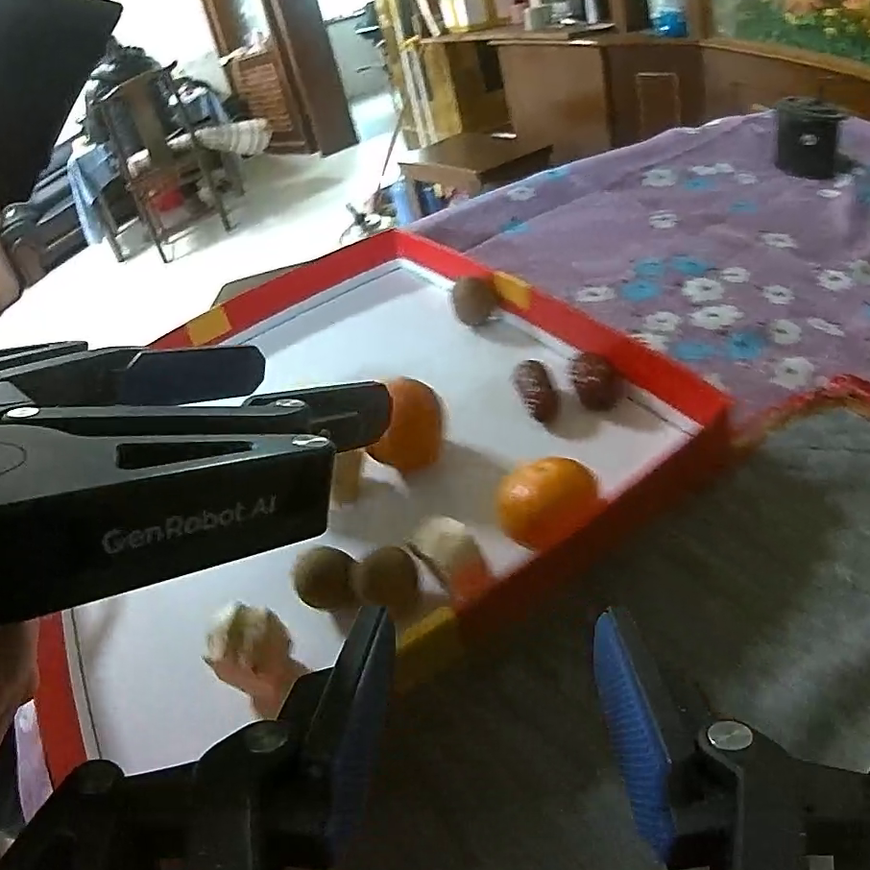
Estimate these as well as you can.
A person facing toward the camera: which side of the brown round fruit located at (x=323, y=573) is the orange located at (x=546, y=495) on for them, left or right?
Left
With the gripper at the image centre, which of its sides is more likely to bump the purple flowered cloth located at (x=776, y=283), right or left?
Right
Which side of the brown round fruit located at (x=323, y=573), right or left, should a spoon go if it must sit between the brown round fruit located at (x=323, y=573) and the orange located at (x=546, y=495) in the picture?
Right
